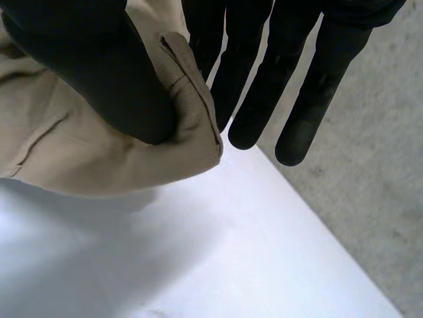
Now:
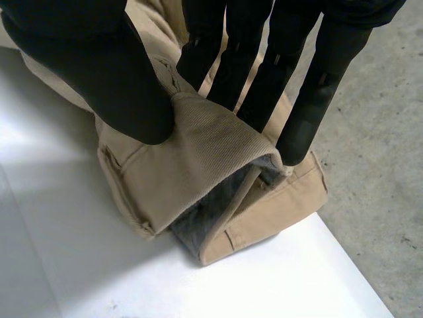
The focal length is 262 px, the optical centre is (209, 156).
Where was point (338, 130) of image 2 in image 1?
[328, 138]
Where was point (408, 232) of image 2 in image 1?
[398, 228]
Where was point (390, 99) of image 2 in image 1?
[372, 108]
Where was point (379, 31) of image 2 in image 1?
hidden
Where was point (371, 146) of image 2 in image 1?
[358, 151]
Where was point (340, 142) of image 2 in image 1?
[331, 149]
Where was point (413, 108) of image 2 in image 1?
[393, 114]
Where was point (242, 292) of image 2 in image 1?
[234, 289]
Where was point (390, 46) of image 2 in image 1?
[368, 60]
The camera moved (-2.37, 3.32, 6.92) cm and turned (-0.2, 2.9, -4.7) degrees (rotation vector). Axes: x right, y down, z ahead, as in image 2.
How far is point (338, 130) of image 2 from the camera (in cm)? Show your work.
Same point in image 1: (328, 138)
Lens distortion: small
Without the rotation = (328, 138) rotated by (0.2, -2.9, 4.7) degrees = (313, 147)
Parallax in x = 313 - 338 = -25 px
Pixels from centre = 313 - 209 = 104 px
Depth = (focal length * move right - pixels from centre * move ahead) / parallax = (262 * (-2.37) - 104 * 6.92) / (-25) = (-620.94 - 719.68) / (-25) = -1340.62 / (-25) = 53.6 cm
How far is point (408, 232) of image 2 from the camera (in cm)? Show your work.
Same point in image 1: (398, 228)
Lens distortion: small
Without the rotation = (398, 228) rotated by (0.2, -2.9, 4.7) degrees = (372, 239)
Parallax in x = 372 - 408 = -36 px
Pixels from centre = 372 - 209 = 163 px
Depth = (focal length * move right - pixels from centre * move ahead) / parallax = (262 * (-2.37) - 163 * 6.92) / (-36) = (-620.94 - 1127.96) / (-36) = -1748.9 / (-36) = 48.6 cm
